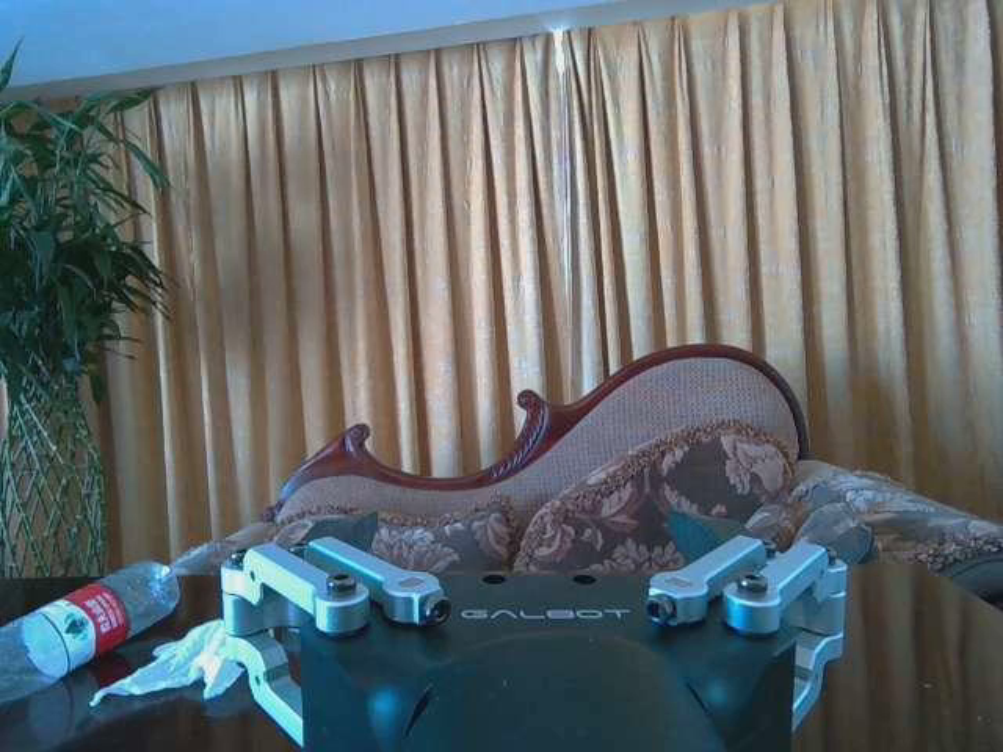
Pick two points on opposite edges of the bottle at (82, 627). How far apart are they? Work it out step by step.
True span: about 5.9 cm
Opposite edges: (67, 596), (96, 655)
Span in the image = sqrt((96 - 67)^2 + (655 - 596)^2) = 66 px
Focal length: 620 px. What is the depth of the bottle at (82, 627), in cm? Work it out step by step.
Depth = focal length * true span / span in the image = 620 * 5.9 / 66 = 55.4 cm
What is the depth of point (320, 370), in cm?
255.8
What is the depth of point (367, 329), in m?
2.508
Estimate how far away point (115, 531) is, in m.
2.662
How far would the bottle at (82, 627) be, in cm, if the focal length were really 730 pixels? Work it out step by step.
Depth = focal length * true span / span in the image = 730 * 5.9 / 66 = 65.3 cm
